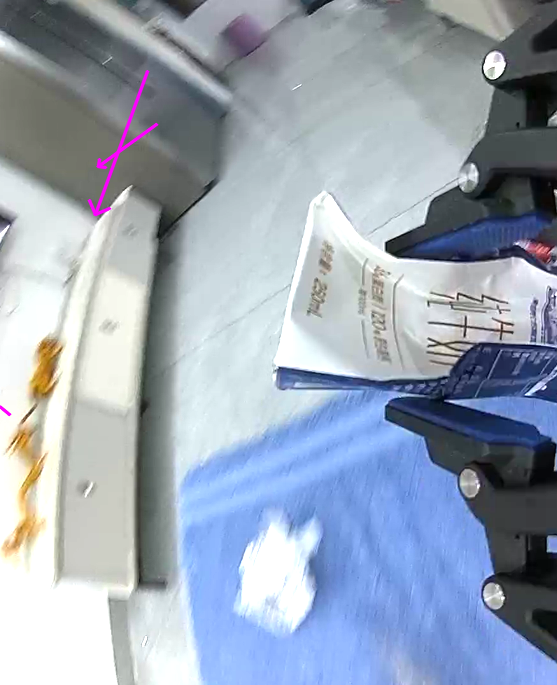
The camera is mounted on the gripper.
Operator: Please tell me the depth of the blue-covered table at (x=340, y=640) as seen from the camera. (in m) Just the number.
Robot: 0.26
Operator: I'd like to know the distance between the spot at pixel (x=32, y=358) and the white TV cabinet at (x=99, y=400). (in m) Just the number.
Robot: 0.43
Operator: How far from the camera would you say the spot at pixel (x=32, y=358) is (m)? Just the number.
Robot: 1.38
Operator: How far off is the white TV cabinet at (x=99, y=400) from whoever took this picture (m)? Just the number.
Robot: 1.26
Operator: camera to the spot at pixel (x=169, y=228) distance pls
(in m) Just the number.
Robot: 2.14
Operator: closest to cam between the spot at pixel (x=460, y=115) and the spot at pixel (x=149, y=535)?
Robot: spot at pixel (x=460, y=115)
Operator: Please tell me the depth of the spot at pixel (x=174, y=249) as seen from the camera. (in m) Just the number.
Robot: 1.99
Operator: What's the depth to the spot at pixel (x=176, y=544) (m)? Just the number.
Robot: 1.13
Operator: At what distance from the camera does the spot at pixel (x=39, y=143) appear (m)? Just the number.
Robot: 1.53
